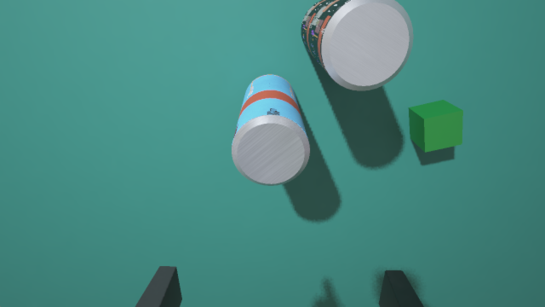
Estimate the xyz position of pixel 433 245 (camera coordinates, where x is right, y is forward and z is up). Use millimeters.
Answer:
(218, 415, -124)

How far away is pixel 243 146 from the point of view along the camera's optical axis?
0.658ft

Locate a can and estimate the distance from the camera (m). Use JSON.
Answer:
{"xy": [270, 133], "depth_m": 0.197}

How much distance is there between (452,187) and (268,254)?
250 mm

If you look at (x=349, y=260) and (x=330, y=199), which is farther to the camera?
(x=349, y=260)

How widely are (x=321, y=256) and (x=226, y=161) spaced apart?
0.624ft

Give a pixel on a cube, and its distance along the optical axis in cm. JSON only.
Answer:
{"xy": [436, 125], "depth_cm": 30.0}

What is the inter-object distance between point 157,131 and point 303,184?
0.179m

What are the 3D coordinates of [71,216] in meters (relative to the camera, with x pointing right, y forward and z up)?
(-0.255, 0.387, -0.079)

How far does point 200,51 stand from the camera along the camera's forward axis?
0.302 meters

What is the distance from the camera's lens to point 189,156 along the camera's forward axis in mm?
353

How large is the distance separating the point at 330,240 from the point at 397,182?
0.380 ft

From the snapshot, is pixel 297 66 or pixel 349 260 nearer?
pixel 297 66

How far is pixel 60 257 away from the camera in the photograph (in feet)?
1.368

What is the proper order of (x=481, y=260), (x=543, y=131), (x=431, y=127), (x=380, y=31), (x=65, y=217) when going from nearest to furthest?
1. (x=380, y=31)
2. (x=431, y=127)
3. (x=543, y=131)
4. (x=65, y=217)
5. (x=481, y=260)

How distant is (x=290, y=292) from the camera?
0.452 m

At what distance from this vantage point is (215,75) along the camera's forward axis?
31.3cm

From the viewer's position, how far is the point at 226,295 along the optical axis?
0.453 m

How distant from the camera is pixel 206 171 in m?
0.362
